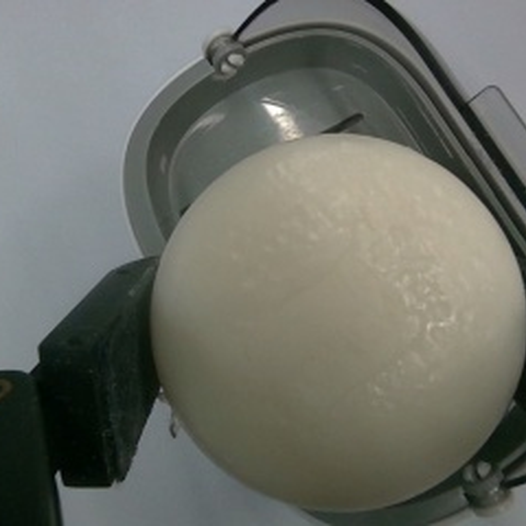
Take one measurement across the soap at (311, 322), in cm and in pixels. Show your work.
Real size ≈ 6.2 cm
Opposite edges: (152, 322), (524, 322)
Apparent size = 524 − 152 = 372 px
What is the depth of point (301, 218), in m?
0.075
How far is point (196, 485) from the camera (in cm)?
15.5
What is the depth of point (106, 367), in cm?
6.7
